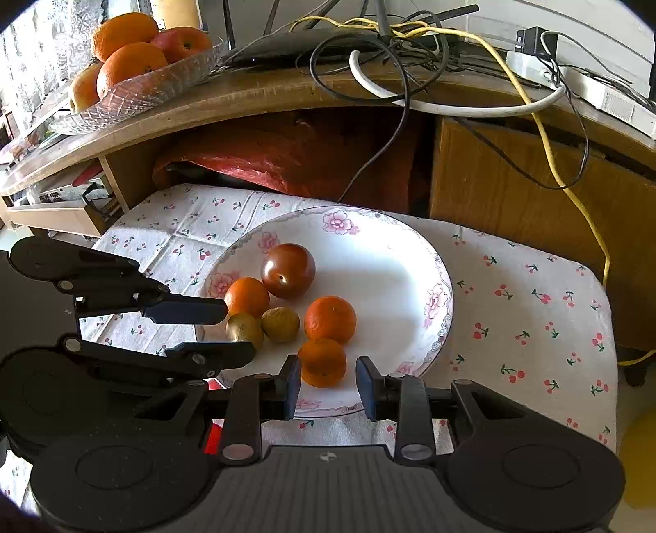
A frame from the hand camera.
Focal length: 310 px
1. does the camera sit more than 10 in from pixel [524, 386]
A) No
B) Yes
A) No
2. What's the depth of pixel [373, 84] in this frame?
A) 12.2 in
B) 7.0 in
B) 7.0 in
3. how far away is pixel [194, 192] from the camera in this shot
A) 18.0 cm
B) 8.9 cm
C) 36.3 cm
C) 36.3 cm
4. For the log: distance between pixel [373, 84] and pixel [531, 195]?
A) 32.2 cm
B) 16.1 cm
B) 16.1 cm
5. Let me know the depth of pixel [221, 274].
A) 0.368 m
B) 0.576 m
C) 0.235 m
C) 0.235 m
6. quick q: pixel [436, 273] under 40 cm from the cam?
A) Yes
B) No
A) Yes
